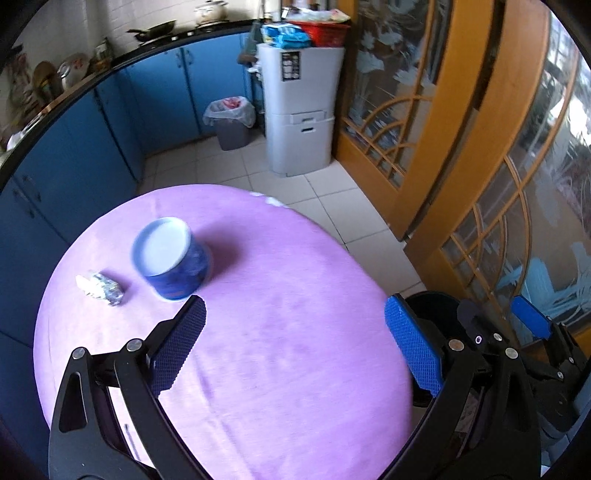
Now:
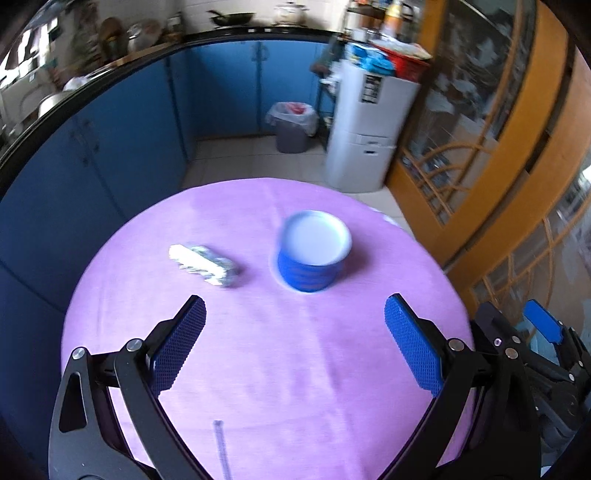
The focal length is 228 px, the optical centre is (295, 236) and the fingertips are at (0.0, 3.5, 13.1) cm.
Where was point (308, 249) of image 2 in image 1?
[157, 258]
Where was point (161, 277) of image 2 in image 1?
[79, 304]
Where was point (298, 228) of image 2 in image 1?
[150, 239]
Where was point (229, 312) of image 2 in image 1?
[119, 327]
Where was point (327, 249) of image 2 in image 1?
[172, 254]
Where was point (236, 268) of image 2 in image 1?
[124, 286]
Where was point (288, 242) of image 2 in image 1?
[141, 256]
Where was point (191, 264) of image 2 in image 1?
[88, 290]
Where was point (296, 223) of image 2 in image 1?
[149, 236]
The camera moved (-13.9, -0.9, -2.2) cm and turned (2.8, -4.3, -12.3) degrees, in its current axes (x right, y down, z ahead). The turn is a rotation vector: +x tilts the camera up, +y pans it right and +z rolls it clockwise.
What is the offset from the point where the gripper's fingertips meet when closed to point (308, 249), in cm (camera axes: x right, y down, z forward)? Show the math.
Match in image 1: (157, 258)
Lens distortion: too large to triangulate
Depth by eye ≈ 22.2 cm
Right of the camera = (x − centre x) × depth / focal length = (308 − 295) × 22.2 / 228 = 1.3 cm
Down from the camera = (y − centre y) × depth / focal length = (249 − 236) × 22.2 / 228 = 1.3 cm
From the fingertips = (right, down, depth) − fingertips = (1.3, 1.3, 22.2) − (0.0, 3.5, 13.1) = (1.3, -2.2, 9.1) cm
Would closing now pinch that exact spot? no
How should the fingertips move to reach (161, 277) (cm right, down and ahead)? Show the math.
Match in image 1: (79, 304)
Lens distortion: too large to triangulate
Depth by eye ≈ 23.8 cm
Right of the camera ≈ -16.2 cm
Down from the camera ≈ 4.9 cm
From the fingertips = (right, down, depth) − fingertips = (-16.2, 4.9, 23.8) − (0.0, 3.5, 13.1) = (-16.2, 1.4, 10.7) cm
Would closing now pinch that exact spot? no
